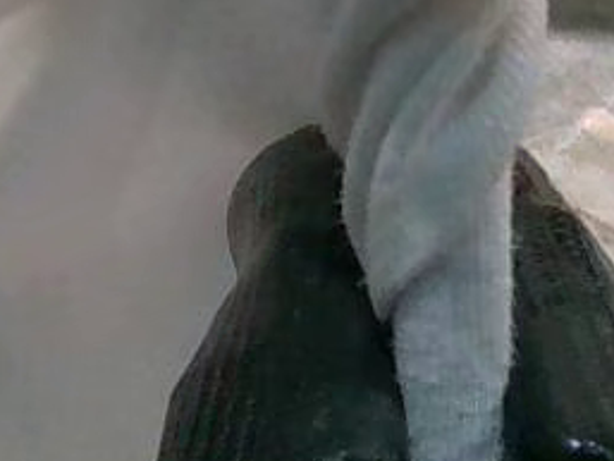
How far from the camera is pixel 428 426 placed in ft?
0.207

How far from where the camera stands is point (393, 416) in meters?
0.061

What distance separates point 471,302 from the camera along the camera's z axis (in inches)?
2.45

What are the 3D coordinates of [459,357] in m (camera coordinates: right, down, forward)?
(0.010, 0.008, 0.063)

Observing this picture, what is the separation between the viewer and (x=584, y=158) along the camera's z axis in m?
1.072

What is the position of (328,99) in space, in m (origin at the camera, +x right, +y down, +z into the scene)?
(0.002, -0.010, 0.071)

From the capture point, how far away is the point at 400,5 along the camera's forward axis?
0.063 meters

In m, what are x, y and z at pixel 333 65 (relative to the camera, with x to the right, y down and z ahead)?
(0.002, -0.012, 0.070)

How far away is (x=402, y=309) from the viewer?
0.063 m

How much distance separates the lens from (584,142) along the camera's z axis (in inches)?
42.36

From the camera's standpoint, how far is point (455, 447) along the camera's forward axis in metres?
0.063

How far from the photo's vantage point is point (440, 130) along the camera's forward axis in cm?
6.1
